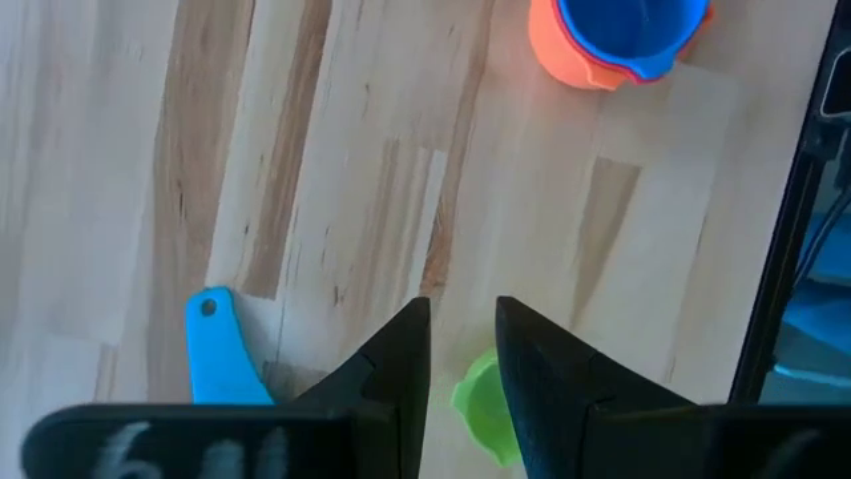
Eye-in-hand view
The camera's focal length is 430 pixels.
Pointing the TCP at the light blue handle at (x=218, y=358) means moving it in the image down.
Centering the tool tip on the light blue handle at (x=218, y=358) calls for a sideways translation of 13.4 cm to the left.
